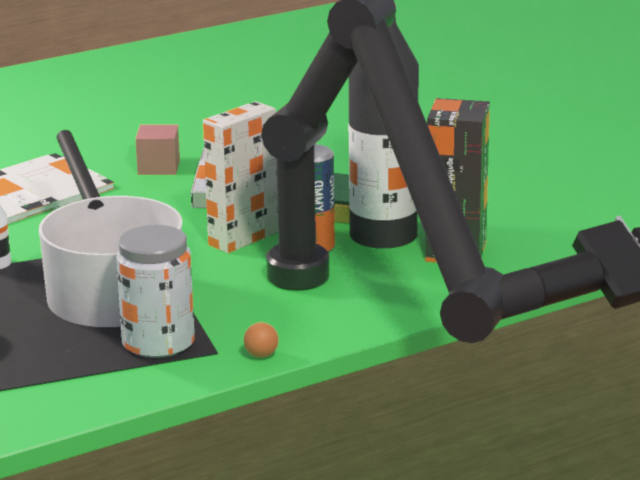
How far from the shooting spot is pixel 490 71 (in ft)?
9.797

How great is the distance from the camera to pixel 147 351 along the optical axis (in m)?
2.118

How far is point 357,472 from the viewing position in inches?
125.16

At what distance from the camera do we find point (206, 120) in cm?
233.0

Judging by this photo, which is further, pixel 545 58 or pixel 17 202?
pixel 545 58

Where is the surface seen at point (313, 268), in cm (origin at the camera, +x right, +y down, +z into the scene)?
(-0.8, 3.5, 227.2)

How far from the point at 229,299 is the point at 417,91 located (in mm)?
352

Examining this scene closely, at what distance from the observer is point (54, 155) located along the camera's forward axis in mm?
2666

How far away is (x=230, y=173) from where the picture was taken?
234.3cm

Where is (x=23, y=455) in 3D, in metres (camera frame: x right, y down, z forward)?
(-0.310, 0.225, 1.957)

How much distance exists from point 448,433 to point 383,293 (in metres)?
1.065

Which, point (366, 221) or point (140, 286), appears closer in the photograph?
point (140, 286)

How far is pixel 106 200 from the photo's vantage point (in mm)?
2308

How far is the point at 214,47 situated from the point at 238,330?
1018 millimetres

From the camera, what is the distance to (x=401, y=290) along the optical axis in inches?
89.77

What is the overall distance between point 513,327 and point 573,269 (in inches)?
65.86

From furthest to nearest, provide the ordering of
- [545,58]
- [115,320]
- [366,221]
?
1. [545,58]
2. [366,221]
3. [115,320]
